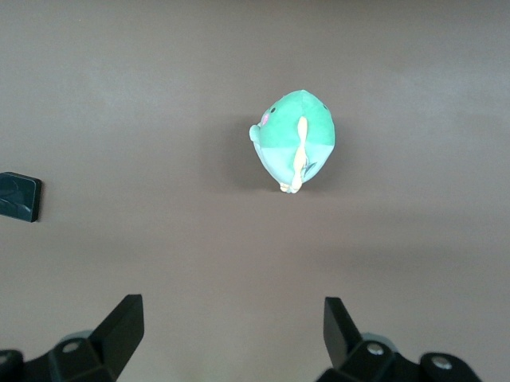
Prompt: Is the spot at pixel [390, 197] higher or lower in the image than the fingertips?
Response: Higher.

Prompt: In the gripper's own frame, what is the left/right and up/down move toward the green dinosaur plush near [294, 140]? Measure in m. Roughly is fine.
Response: Right by 0.06 meters, up by 0.10 meters.

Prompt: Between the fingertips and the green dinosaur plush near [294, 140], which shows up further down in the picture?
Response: The fingertips.

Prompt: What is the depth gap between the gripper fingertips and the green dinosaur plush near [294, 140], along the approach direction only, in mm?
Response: 235 millimeters.

